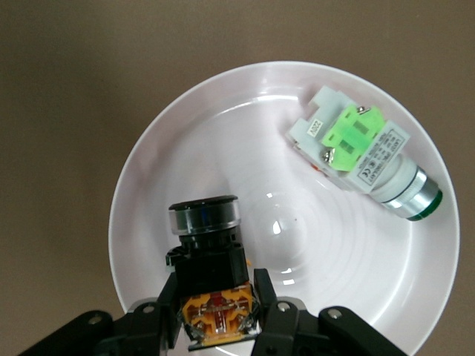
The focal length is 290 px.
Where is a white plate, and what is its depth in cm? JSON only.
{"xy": [332, 248], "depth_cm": 16.7}
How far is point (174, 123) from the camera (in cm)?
15.9
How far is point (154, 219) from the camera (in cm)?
16.1
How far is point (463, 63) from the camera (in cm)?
17.4
